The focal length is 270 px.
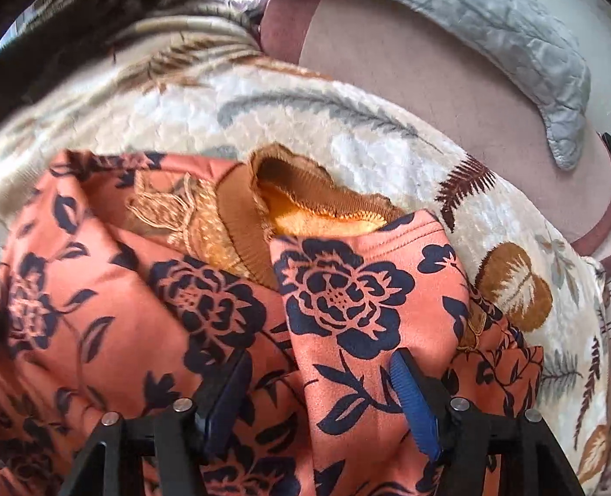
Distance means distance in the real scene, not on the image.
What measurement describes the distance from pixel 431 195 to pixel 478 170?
136 mm

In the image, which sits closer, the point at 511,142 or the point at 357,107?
the point at 357,107

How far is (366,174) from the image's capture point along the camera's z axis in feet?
0.707

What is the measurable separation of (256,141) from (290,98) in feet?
0.275

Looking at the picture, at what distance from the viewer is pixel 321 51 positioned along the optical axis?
332 mm

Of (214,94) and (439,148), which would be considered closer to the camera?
(214,94)

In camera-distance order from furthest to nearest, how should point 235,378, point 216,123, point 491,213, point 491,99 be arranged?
point 491,99 > point 491,213 > point 216,123 > point 235,378

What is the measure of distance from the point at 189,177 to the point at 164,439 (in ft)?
0.487

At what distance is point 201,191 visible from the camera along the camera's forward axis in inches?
6.05

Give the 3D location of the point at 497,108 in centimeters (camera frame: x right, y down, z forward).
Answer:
(28.0, -22.3, 28.5)

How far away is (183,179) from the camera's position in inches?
6.19

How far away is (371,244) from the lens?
0.153m

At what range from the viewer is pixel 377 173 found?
0.219 metres

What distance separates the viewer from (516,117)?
277 mm

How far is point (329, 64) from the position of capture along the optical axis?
344 mm

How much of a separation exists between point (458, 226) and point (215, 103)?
0.841 feet

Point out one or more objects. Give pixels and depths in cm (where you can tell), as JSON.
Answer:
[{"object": "grey quilted pillow", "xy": [510, 48]}, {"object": "folded-in sleeve", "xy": [358, 305]}, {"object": "pink sheet", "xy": [436, 87], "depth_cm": 31.1}]

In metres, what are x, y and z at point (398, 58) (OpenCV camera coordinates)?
(0.128, -0.284, 0.303)
